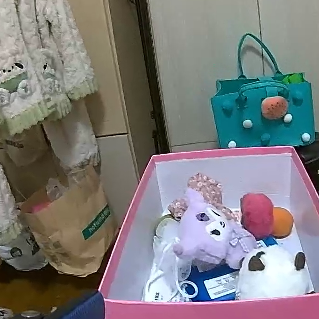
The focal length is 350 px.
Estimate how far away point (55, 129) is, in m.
1.125
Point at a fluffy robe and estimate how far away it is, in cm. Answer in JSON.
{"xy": [7, 40], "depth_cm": 73.4}
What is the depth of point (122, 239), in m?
0.330
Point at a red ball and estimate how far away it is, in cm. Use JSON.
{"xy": [256, 213], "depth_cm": 42.8}
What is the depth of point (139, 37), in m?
1.252
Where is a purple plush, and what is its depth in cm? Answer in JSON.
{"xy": [208, 231], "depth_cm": 36.0}
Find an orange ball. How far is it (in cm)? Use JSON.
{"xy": [282, 222], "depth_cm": 45.7}
